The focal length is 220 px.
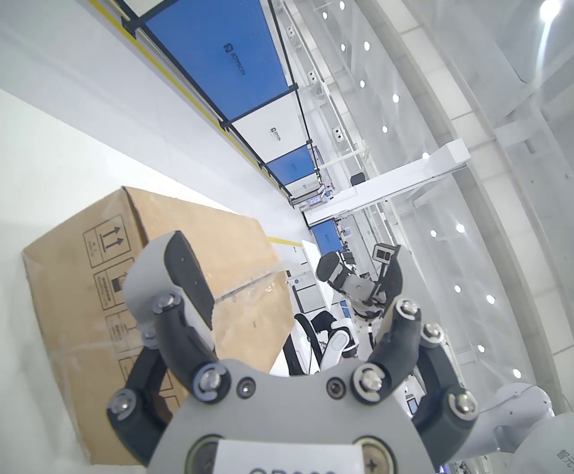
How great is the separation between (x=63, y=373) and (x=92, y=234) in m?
0.147

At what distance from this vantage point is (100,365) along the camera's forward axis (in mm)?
178

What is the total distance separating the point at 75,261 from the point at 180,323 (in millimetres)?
198

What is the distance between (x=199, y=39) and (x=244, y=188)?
64.28 inches

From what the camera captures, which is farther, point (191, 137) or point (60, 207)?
point (191, 137)

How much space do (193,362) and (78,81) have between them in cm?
168.7

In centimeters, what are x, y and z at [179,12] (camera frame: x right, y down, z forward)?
(-94.1, -185.6, 162.1)

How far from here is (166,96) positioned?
1839mm

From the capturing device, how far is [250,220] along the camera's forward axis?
425 mm

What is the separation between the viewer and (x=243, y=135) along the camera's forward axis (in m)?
3.380

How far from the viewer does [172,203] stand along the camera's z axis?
0.718ft

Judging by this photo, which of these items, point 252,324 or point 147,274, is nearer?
point 147,274

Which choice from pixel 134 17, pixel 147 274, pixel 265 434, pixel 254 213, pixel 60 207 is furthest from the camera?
pixel 254 213

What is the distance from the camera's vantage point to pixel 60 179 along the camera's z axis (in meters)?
0.269

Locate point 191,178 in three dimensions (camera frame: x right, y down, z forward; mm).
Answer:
(-850, -496, 1780)

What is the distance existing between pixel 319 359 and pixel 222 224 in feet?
6.820

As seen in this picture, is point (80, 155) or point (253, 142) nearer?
point (80, 155)

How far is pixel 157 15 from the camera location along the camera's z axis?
1579mm

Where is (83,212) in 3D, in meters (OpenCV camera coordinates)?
(-0.192, -0.023, 0.186)

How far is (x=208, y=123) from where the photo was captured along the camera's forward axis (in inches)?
101.48

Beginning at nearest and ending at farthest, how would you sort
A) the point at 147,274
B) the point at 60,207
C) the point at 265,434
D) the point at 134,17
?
the point at 265,434 < the point at 147,274 < the point at 60,207 < the point at 134,17

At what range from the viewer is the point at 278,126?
3439mm

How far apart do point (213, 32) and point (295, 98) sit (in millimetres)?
1353
